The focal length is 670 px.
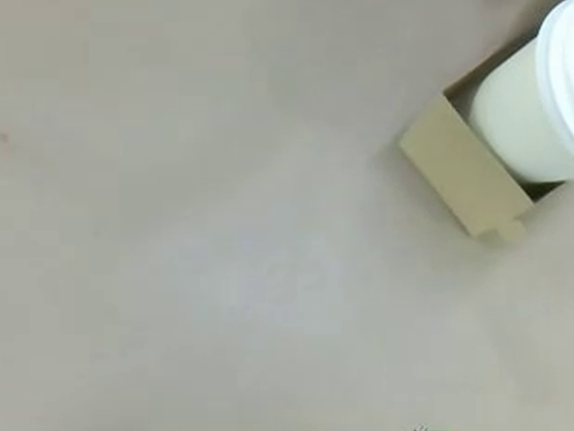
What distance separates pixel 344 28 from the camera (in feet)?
1.533

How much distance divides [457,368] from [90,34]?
337mm

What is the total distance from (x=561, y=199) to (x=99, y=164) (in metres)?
0.324

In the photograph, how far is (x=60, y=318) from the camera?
40.5cm

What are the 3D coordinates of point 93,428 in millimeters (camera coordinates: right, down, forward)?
(-120, 132, 394)

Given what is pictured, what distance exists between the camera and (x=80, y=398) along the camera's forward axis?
39.6 centimetres

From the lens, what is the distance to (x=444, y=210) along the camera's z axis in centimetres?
44.9

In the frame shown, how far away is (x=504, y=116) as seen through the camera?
33.3 cm

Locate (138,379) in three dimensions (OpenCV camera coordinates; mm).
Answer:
(-92, 102, 403)

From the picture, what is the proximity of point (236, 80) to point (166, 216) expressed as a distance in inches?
4.11

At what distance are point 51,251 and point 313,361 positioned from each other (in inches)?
7.16

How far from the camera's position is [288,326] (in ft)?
1.383

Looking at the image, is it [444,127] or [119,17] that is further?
[119,17]

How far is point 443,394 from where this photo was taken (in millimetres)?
425

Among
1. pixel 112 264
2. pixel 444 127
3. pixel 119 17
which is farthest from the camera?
pixel 119 17

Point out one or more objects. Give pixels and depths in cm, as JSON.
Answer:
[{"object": "carrier", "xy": [459, 171], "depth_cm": 39.8}]

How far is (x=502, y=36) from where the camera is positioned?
482 millimetres

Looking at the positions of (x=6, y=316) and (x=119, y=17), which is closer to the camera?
(x=6, y=316)
